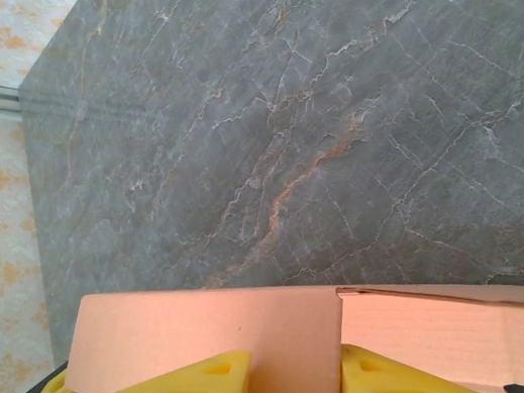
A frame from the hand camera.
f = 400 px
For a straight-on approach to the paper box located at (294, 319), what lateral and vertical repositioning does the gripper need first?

left: 0.0 cm and up: 1.6 cm

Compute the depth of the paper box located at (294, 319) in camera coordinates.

8.4 cm

